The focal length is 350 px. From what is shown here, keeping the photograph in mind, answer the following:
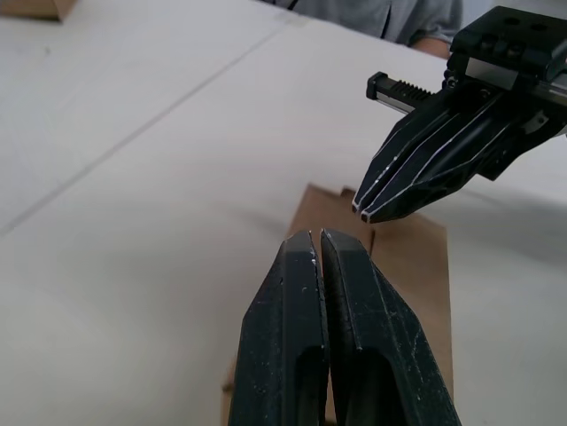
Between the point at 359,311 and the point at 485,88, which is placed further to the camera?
the point at 485,88

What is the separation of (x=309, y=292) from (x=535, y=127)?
12.1 centimetres

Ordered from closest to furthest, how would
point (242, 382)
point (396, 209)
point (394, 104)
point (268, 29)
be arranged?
point (242, 382), point (396, 209), point (394, 104), point (268, 29)

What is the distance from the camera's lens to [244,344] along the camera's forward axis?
61mm

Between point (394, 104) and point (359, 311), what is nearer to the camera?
point (359, 311)

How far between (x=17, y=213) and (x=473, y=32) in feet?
0.86

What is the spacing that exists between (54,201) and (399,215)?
0.22m

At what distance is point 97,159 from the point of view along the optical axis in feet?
0.84

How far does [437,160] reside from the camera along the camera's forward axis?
0.374 feet

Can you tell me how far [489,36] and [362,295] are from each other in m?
0.12

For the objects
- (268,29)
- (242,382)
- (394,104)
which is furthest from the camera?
(268,29)

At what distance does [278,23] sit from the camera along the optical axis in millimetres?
514

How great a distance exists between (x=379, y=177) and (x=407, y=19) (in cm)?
86.0

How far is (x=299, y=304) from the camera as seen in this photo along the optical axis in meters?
0.06

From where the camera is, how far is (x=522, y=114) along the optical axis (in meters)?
0.13

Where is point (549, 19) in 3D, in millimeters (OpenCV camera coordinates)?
(103, -75, 134)

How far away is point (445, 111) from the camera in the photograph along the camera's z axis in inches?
5.05

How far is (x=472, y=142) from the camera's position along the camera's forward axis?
120mm

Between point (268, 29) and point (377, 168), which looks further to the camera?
point (268, 29)

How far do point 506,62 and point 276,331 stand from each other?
0.13 m

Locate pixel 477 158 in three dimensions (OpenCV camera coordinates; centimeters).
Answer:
(6.7, -1.8, 11.9)

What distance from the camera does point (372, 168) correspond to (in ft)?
0.38

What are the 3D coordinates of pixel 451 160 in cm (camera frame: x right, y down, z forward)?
(5.5, -1.7, 11.5)
